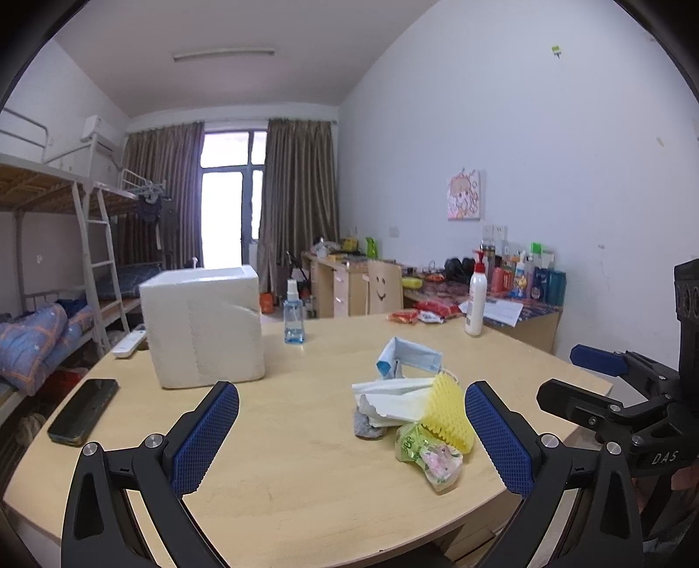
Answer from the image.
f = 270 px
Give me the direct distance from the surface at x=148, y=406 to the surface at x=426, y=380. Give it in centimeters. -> Just about 38.1 centimeters.
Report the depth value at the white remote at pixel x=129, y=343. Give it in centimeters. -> It's roughly 42.2 centimeters from the lens.
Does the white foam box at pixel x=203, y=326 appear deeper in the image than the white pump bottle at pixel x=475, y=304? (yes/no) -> no
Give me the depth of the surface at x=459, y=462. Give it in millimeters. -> Approximately 200 millimeters.
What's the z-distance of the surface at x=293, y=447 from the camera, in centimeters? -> About 25.2 centimeters.
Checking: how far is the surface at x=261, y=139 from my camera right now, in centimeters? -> Close to 323.6 centimeters.
